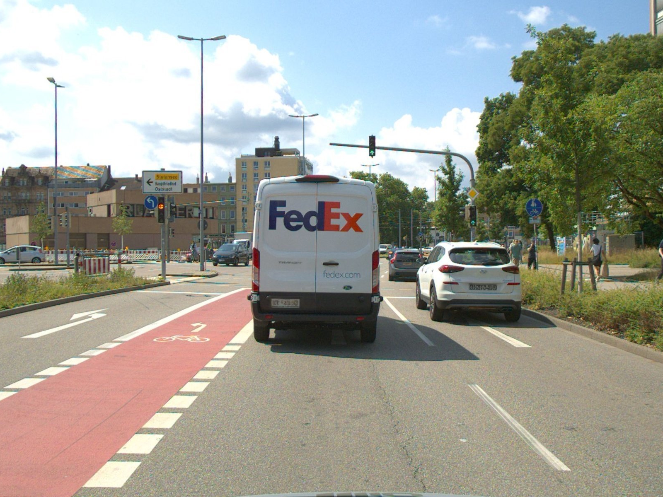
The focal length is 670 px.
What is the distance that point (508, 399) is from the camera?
6.92 metres

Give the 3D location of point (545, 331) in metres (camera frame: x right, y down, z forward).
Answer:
(3.99, 1.47, 12.43)

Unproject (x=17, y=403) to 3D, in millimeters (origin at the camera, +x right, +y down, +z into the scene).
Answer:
(-3024, 1420, 6453)

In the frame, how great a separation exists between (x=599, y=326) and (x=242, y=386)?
763cm

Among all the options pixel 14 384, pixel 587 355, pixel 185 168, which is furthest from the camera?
pixel 185 168

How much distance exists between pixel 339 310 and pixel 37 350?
4374mm

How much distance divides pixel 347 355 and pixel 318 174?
2542mm

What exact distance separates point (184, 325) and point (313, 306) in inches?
157

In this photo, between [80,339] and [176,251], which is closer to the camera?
[80,339]

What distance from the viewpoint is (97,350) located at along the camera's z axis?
963 centimetres

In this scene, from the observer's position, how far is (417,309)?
652 inches

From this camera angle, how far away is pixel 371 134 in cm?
2782

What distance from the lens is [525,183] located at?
52.1 feet

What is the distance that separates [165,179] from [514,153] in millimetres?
38141

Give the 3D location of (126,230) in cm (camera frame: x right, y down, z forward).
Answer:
(-2081, -169, 6782)

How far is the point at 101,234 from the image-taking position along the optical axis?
242ft

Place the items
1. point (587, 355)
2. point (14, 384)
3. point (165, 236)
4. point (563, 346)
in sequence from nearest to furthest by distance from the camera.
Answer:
point (14, 384) < point (587, 355) < point (563, 346) < point (165, 236)

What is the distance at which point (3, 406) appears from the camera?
20.6ft

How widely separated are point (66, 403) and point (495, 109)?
2531 inches

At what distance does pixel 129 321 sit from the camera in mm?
13404

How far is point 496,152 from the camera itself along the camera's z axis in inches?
2558

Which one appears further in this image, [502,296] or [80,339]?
[502,296]
